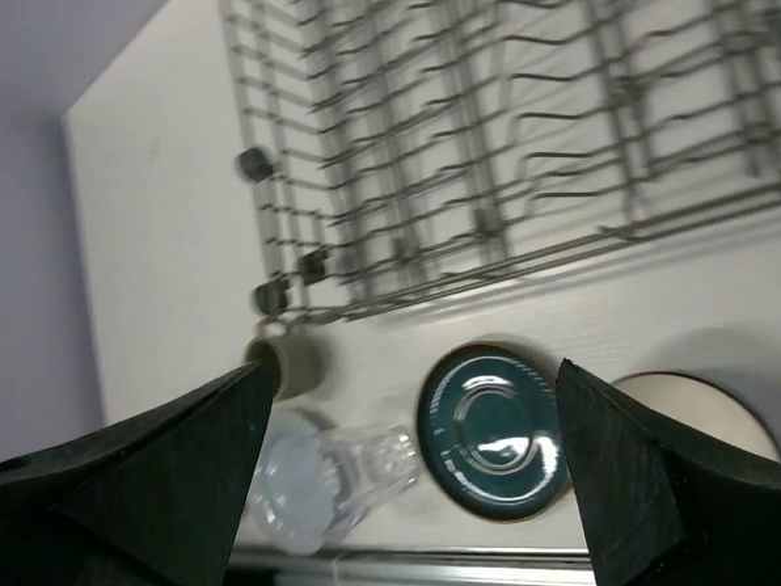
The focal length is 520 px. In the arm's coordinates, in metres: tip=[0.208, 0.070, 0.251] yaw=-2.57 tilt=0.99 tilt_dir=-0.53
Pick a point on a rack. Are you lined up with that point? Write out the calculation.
Rack: at (443, 150)
Spot straight below the gripper: (631, 329)
Offset right in the image ≈ -0.151 m
Offset up in the image ≈ 0.146 m
Image right, in the arm's axes = (cos(yaw), sin(yaw)) = (cos(-2.57), sin(-2.57)) = (-0.841, -0.541)
Image up, in the arm's axes = (-sin(yaw), cos(yaw)) = (0.541, -0.841)
Move = offset right × image right + offset up × image up = -0.151 × (-0.841, -0.541) + 0.146 × (0.541, -0.841) = (0.206, -0.041) m
Target = tip + move = (0.208, 0.070) + (0.206, -0.041) = (0.414, 0.029) m
Distance to move = √(0.206² + (-0.041)²) = 0.210 m
Lined up (within 0.02 m)? 0.210 ≥ 0.02, so no
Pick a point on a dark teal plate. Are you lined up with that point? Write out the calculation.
Dark teal plate: at (488, 416)
Spot straight below the gripper: (631, 329)
Offset right in the image ≈ -0.109 m
Offset up in the image ≈ -0.073 m
Image right, in the arm's axes = (cos(yaw), sin(yaw)) = (cos(-2.57), sin(-2.57)) = (-0.841, -0.541)
Image up, in the arm's axes = (-sin(yaw), cos(yaw)) = (0.541, -0.841)
Move = offset right × image right + offset up × image up = -0.109 × (-0.841, -0.541) + (-0.073) × (0.541, -0.841) = (0.052, 0.120) m
Target = tip + move = (0.208, 0.070) + (0.052, 0.120) = (0.260, 0.190) m
Distance to move = √(0.052² + 0.120²) = 0.131 m
Lined up (within 0.02 m)? 0.131 ≥ 0.02, so no
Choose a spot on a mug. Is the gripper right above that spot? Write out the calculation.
Mug: at (290, 357)
Spot straight below the gripper: (631, 329)
Offset right in the image ≈ -0.295 m
Offset up in the image ≈ -0.034 m
Image right, in the arm's axes = (cos(yaw), sin(yaw)) = (cos(-2.57), sin(-2.57)) = (-0.841, -0.541)
Image up, in the arm's axes = (-sin(yaw), cos(yaw)) = (0.541, -0.841)
Move = offset right × image right + offset up × image up = -0.295 × (-0.841, -0.541) + (-0.034) × (0.541, -0.841) = (0.230, 0.188) m
Target = tip + move = (0.208, 0.070) + (0.230, 0.188) = (0.438, 0.258) m
Distance to move = √(0.230² + 0.188²) = 0.297 m
Lined up (within 0.02 m)? 0.297 ≥ 0.02, so no
